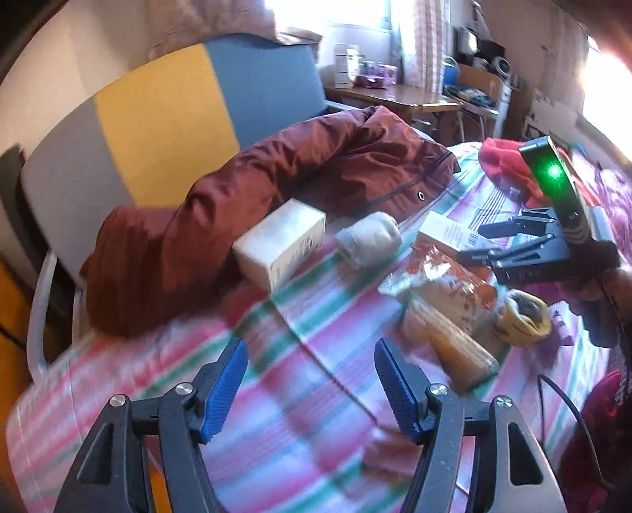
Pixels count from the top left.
the spot at pixel <373, 196> depth value: 318 mm.
the spot at pixel <338, 126> depth value: 313 mm.
the spot at pixel <476, 296> depth value: 187 mm.
the spot at pixel <260, 452> depth value: 166 mm.
the spot at pixel <306, 377> depth value: 207 mm.
